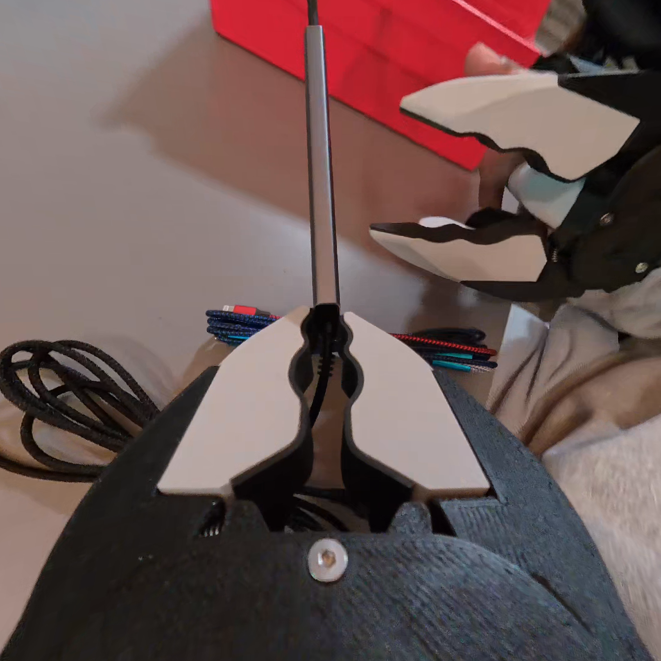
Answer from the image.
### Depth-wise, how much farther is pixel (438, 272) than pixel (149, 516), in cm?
11.3 cm

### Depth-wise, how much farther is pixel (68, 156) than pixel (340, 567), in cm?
16.4 cm

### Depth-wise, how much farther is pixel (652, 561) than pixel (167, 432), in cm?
10.8 cm

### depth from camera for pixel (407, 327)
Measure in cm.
24.3 cm

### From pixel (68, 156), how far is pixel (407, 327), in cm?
25.0 cm

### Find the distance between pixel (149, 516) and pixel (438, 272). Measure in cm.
15.7 cm

